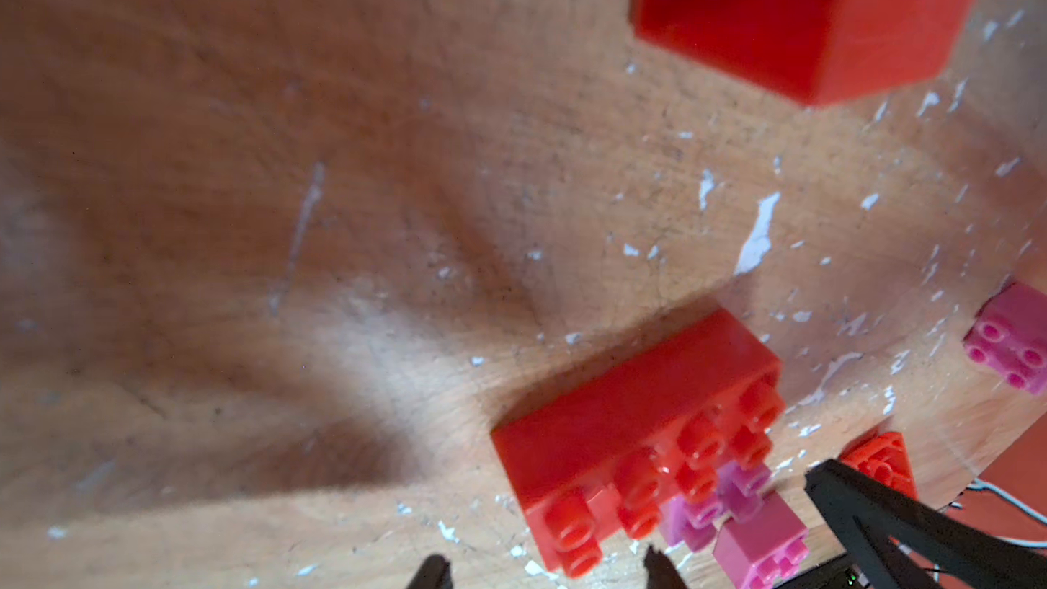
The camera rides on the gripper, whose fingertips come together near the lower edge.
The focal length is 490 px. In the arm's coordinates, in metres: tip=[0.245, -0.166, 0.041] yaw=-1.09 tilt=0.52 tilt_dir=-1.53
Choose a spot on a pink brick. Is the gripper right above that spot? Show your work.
Pink brick: at (1030, 336)
Going straight down, the gripper lands at: (526, 546)
Error right in the picture ≈ 0.223 m
Error up in the picture ≈ -0.035 m, after correcting for the viewing angle (in raw pixels, the point is above the landing spot)
Picture right, in the arm's axes = (cos(yaw), sin(yaw)) = (cos(-1.09), sin(-1.09)) = (0.462, -0.887)
Picture up, in the arm's axes = (-sin(yaw), cos(yaw)) = (0.887, 0.462)
Move = error right × picture right + error up × picture up = 0.223 × (0.462, -0.887) + (-0.035) × (0.887, 0.462) = (0.072, -0.214) m
Goal = tip + move = (0.245, -0.166) + (0.072, -0.214) = (0.317, -0.380) m
Distance to move = √(0.072² + (-0.214)²) = 0.226 m
Lined up (within 0.02 m)? 0.226 ≥ 0.02, so no
